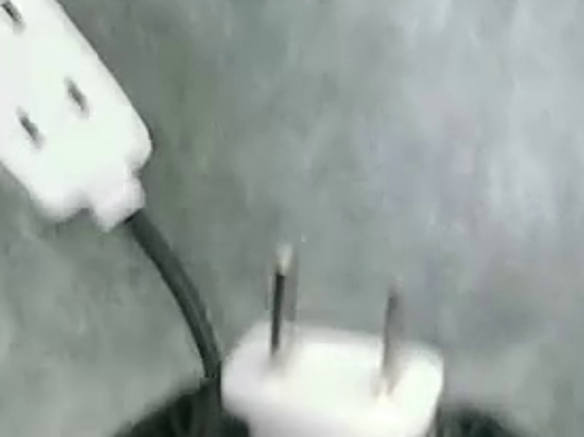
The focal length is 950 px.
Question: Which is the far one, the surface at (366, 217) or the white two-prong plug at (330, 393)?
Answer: surface at (366, 217)

